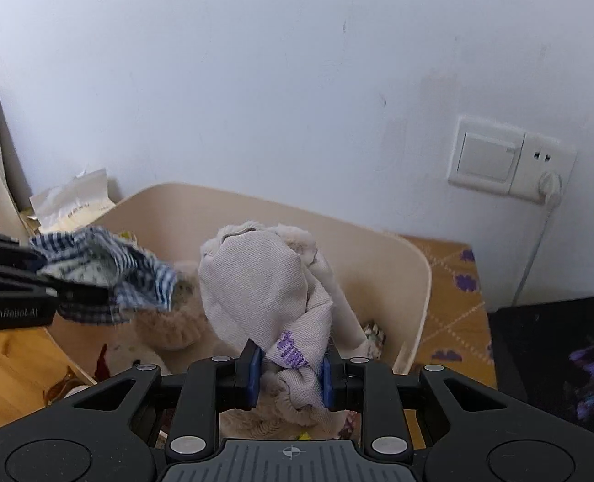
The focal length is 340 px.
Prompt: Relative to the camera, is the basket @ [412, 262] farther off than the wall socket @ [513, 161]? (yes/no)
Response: No.

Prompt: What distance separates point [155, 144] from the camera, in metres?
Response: 0.46 metres.

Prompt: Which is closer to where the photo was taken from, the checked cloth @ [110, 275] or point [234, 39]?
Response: The checked cloth @ [110, 275].

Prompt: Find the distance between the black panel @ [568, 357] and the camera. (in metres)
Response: 0.34 metres.

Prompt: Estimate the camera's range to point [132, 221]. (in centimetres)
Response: 34 centimetres.

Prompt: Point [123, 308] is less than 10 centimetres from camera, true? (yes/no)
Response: No.

